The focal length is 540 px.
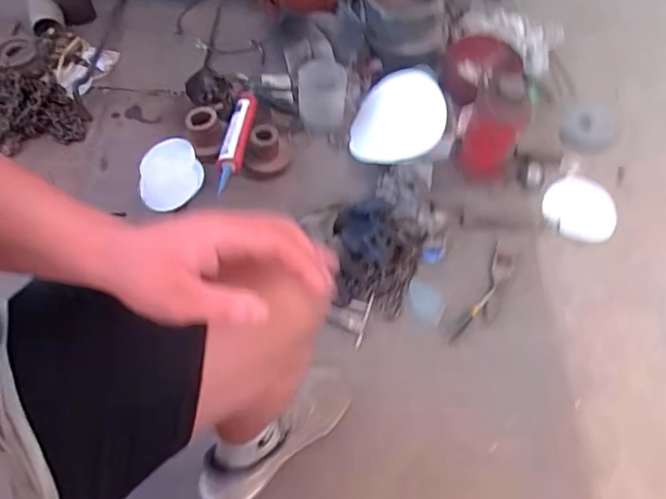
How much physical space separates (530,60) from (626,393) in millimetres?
908

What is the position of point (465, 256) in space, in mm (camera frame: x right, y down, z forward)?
(290, 15, 1169)

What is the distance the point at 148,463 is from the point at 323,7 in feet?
4.182

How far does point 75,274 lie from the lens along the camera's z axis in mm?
404

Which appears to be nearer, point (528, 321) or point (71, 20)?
point (528, 321)

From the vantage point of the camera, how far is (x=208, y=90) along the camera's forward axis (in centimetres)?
143.2

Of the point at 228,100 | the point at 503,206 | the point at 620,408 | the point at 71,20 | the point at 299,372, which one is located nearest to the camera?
the point at 299,372

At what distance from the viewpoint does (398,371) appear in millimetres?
1068

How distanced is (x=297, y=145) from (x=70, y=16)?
0.950m

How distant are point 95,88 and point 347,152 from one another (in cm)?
76.5

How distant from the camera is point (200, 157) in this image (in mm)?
1277

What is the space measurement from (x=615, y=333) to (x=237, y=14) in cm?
126.6

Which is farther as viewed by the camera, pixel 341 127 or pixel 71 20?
pixel 71 20

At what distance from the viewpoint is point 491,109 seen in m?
1.131

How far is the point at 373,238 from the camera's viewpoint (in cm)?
111.5

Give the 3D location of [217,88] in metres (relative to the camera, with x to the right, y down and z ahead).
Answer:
(-0.305, -0.423, 1.411)

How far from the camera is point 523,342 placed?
1.072 metres

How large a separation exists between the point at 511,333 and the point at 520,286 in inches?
4.24

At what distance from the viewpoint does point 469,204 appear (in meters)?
1.236

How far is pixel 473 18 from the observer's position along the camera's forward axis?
1.444 m

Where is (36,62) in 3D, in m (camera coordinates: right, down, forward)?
(-0.810, -0.511, 1.462)

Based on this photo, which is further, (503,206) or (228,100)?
(228,100)

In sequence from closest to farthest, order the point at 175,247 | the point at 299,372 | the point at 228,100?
the point at 175,247
the point at 299,372
the point at 228,100
